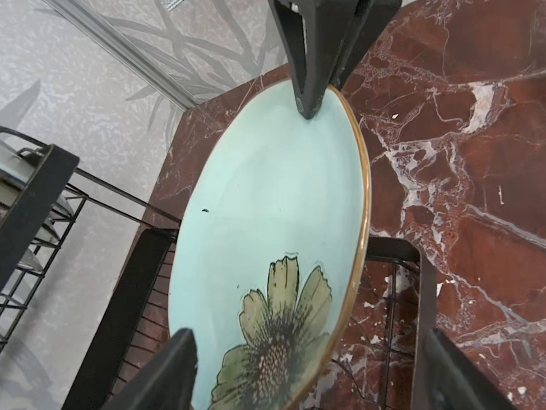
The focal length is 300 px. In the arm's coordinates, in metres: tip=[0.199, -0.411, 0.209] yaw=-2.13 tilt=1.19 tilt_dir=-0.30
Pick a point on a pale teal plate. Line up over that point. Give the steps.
Pale teal plate: pixel (274, 232)
Spot straight below the gripper: (451, 385)
Offset right in the image ≈ -0.057 m
Offset up in the image ≈ 0.070 m
Image right, in the arm's axes = (cos(yaw), sin(yaw)) = (cos(-2.13), sin(-2.13)) = (-0.531, -0.848)
Image up, in the arm's axes = (-sin(yaw), cos(yaw)) = (0.848, -0.531)
Move = offset right × image right + offset up × image up = -0.057 × (-0.531, -0.848) + 0.070 × (0.848, -0.531) = (0.090, 0.011) m
New position = tip + move = (0.199, -0.411) + (0.090, 0.011) = (0.289, -0.400) m
Length of the move = √(0.090² + 0.011²) = 0.091 m
Lined up already (within 0.02 m)? 0.091 ≥ 0.02, so no
